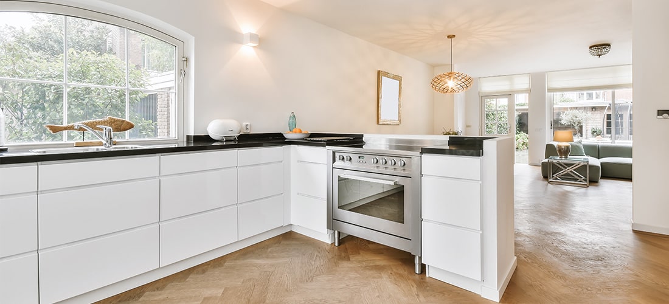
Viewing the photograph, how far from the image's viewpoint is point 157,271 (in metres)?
2.08

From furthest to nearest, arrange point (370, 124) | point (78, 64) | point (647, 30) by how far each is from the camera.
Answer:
point (370, 124) > point (647, 30) > point (78, 64)

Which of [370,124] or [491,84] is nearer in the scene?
[370,124]

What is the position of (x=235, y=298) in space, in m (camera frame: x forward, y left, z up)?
(1.84, 0.57, -0.85)

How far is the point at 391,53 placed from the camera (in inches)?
223

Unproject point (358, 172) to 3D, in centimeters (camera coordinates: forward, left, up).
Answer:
(244, -18, -16)

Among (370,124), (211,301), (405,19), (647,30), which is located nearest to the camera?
(211,301)

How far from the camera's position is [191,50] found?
2.79 metres

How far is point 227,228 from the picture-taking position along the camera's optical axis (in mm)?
2410

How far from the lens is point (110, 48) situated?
2396mm

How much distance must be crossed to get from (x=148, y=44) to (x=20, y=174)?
1.49m

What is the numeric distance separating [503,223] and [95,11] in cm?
309

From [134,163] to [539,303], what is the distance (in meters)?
2.44

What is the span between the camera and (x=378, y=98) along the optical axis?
5324 mm

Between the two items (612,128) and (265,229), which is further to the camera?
(612,128)

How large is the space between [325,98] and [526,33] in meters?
3.12

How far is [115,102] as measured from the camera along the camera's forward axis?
7.94 ft

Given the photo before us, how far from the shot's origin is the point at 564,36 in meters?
4.85

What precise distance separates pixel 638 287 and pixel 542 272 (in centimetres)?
49

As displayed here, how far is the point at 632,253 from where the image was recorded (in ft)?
8.05

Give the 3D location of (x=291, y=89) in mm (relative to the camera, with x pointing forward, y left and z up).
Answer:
(3732, 501, 735)

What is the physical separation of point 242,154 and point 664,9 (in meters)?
3.94
